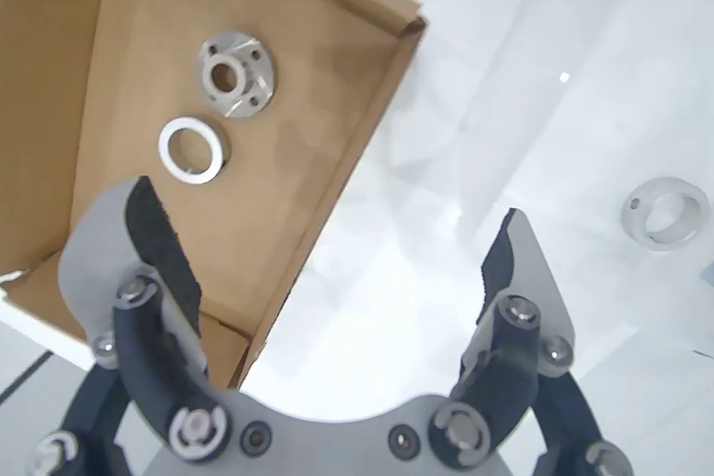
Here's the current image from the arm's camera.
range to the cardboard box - 225 mm.
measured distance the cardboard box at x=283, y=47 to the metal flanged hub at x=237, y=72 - 35 mm.
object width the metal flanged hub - 47 mm.
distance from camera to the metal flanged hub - 216 mm.
